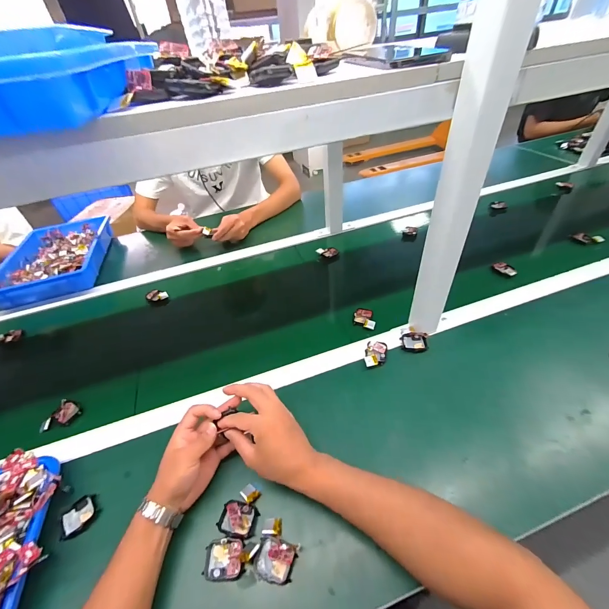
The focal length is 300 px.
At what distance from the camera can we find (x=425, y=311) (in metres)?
0.52

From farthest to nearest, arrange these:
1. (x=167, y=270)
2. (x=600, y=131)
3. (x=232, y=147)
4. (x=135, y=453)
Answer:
(x=600, y=131) > (x=167, y=270) > (x=135, y=453) > (x=232, y=147)

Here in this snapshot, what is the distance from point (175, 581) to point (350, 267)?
776mm

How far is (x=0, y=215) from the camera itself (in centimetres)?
93.4

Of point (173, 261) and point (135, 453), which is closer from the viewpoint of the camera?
point (135, 453)

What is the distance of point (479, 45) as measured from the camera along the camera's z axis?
29.7cm

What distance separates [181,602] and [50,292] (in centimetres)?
74.0

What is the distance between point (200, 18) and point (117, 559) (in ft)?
2.31

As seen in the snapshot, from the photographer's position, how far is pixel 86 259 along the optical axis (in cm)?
76.7

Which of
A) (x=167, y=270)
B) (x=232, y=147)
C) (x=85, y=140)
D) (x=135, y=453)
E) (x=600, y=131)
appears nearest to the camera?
(x=85, y=140)

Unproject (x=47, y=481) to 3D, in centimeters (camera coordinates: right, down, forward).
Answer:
(-34.8, 24.0, 40.1)

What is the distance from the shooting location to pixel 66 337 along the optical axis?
0.90m

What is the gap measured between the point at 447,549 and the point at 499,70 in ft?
1.59

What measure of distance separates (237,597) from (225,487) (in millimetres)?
112

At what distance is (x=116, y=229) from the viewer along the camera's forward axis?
212.4 centimetres

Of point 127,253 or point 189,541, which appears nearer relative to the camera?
point 189,541

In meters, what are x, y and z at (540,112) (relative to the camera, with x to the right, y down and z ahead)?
(1.053, -0.857, 1.326)

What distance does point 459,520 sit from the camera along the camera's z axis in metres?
0.31

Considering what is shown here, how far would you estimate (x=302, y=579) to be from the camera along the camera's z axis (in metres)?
0.34

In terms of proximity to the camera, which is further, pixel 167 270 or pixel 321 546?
pixel 167 270

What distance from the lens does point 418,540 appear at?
1.035 feet

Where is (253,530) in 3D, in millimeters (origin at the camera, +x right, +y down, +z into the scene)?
(-65, 286, 376)

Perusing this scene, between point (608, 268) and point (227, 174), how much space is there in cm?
105.8
